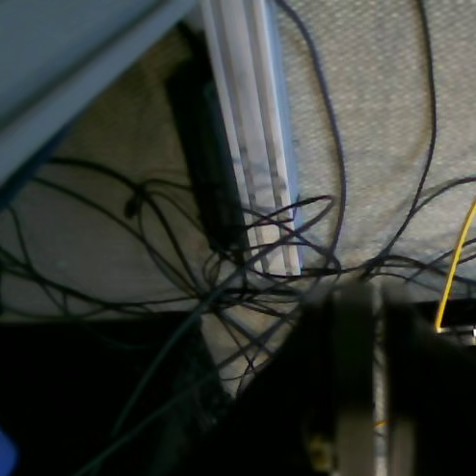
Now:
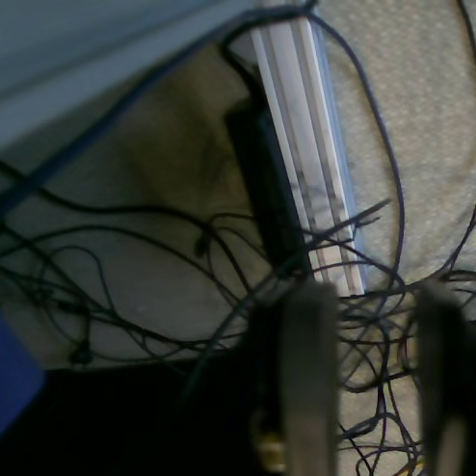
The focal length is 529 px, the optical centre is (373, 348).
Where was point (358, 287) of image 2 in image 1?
[294, 265]
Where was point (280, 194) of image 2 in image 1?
[221, 167]
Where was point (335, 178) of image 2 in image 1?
[279, 157]
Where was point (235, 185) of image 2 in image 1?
[172, 149]
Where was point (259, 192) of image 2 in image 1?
[199, 161]
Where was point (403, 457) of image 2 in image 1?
hidden
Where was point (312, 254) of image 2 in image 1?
[251, 232]
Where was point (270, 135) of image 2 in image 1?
[214, 105]
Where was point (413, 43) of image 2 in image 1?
[368, 30]
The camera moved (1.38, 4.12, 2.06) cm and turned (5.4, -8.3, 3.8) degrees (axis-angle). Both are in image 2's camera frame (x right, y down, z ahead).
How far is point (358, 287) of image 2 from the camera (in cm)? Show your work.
Match in image 1: (294, 265)
Lens distortion: small
Corrected for the turn = (294, 265) rotated by (-5.4, 8.3, -3.8) degrees = (368, 319)
Shift in y = 319 − 287 = 32 px
Pixels from centre = 319 − 348 = -29 px
Depth = (focal length × move down − pixels from centre × move ahead) ÷ shift = (529 × 4.12 − (-29) × 2.06) ÷ 32 = (2179.48 − (-59.74)) ÷ 32 = 2239.22 ÷ 32 = 70.0 cm
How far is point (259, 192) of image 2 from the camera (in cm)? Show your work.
Match in image 1: (199, 161)
Lens distortion: small
Corrected for the turn = (199, 161) rotated by (-5.4, 8.3, -3.8) degrees = (275, 230)
Shift in y = 230 − 192 = 38 px
Pixels from centre = 230 − 348 = -118 px
Depth = (focal length × move down − pixels from centre × move ahead) ÷ shift = (529 × 4.12 − (-118) × 2.06) ÷ 38 = (2179.48 − (-243.08)) ÷ 38 = 2422.56 ÷ 38 = 63.8 cm
